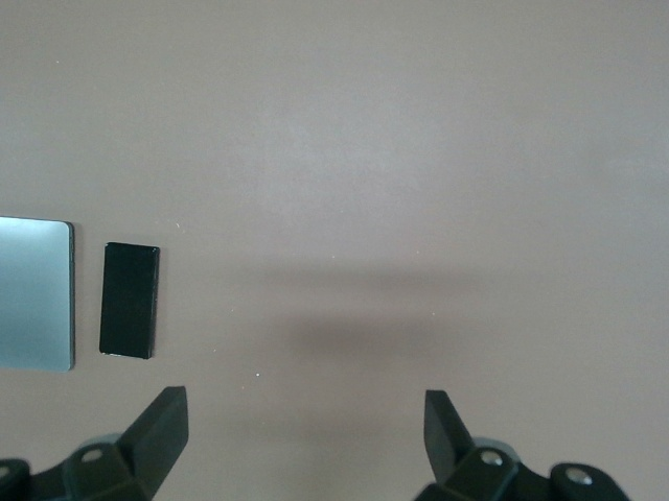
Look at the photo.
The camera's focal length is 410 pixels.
Input: What width must the gripper clear to close on the black phone? Tell me briefly.
Output: roughly 0.07 m
Input: Give me a length estimate for the black phone. Tell me briefly.
Output: 0.16 m.
Input: How far does the camera sit from the closed silver laptop? Tell me briefly.
Output: Somewhere near 0.55 m.
